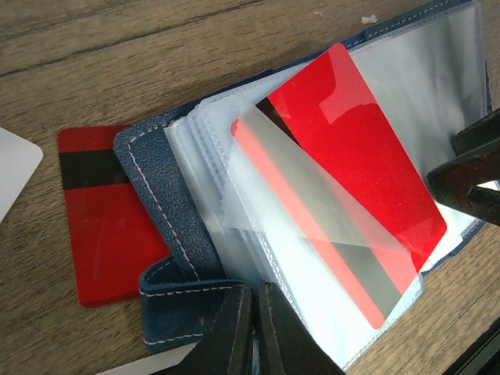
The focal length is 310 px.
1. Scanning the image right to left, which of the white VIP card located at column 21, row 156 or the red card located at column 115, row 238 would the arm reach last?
the white VIP card
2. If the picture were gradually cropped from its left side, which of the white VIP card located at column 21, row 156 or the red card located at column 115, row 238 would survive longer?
the red card
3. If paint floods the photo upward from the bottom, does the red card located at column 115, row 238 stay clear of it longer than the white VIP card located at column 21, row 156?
no
